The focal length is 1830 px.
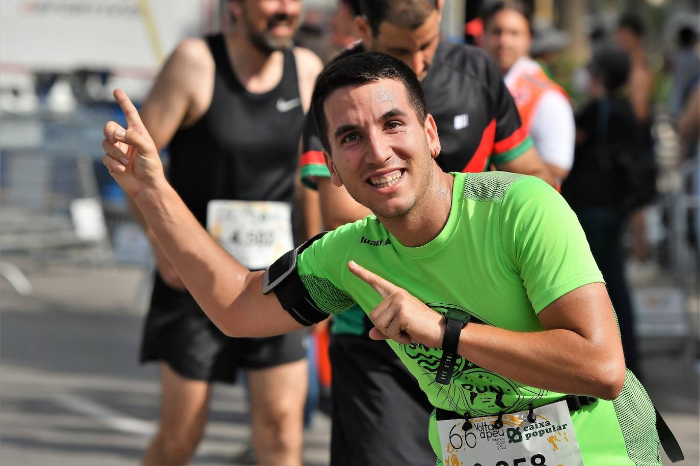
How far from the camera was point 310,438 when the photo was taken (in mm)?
10157

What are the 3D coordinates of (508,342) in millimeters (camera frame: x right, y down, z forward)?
(324, 224, 3736)

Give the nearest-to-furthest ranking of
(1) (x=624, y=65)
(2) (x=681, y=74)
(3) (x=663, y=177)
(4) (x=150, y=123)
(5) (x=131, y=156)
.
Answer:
(5) (x=131, y=156)
(4) (x=150, y=123)
(1) (x=624, y=65)
(3) (x=663, y=177)
(2) (x=681, y=74)

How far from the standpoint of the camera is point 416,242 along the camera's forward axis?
14.0 ft

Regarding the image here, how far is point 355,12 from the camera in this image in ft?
31.2

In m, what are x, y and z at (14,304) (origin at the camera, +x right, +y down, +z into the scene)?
(-2.99, 0.64, 16.33)

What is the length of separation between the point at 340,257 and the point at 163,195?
0.47 meters

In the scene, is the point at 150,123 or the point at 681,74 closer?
the point at 150,123

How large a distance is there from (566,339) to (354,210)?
212 cm

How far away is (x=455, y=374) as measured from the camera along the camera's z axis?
4201 millimetres

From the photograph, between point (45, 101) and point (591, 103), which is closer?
point (591, 103)

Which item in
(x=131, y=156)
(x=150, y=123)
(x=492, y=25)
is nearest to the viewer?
(x=131, y=156)

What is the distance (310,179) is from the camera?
5.95 meters

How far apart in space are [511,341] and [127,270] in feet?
54.6

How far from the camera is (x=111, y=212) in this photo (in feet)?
63.4

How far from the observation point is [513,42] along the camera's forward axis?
9.10 meters

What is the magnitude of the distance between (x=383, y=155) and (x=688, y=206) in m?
8.69

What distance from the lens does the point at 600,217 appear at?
1095 cm

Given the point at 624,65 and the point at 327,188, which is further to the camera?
the point at 624,65

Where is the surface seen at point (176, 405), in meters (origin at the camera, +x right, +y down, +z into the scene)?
(-0.67, 0.67, 7.05)

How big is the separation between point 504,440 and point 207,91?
3.32m

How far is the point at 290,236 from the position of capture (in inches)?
305

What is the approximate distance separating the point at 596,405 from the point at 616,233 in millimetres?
7064
